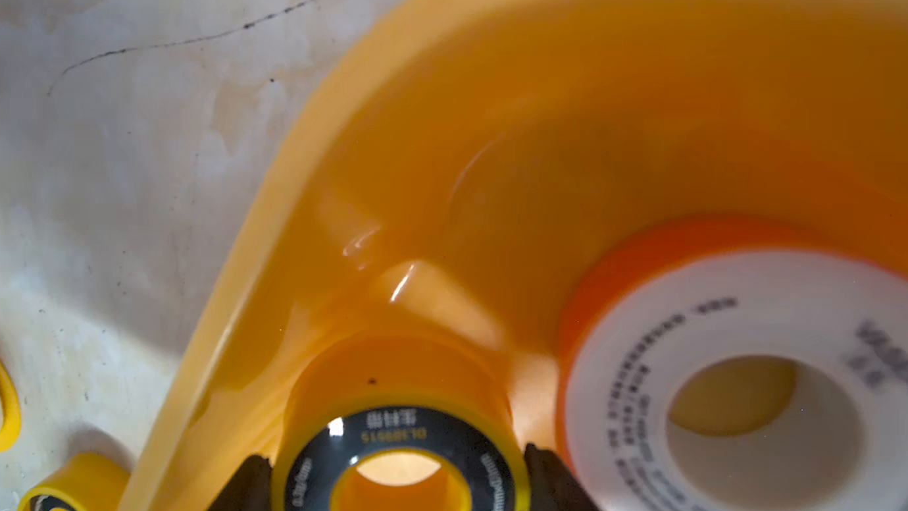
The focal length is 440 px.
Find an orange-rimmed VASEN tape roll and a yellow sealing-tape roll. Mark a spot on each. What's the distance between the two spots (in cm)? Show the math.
Orange-rimmed VASEN tape roll: at (799, 417), depth ≈ 9.5 cm
Yellow sealing-tape roll: at (395, 400), depth ≈ 8.1 cm
Difference across the image ≈ 8.7 cm
Depth difference = 9.5 - 8.1 = 1.4 cm
Straight-line distance = √(difference across the image² + depth difference²) = √(8.7² + 1.4²) = 8.8 cm
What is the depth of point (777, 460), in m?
0.093
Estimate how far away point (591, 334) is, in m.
0.089
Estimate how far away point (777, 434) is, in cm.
9.7
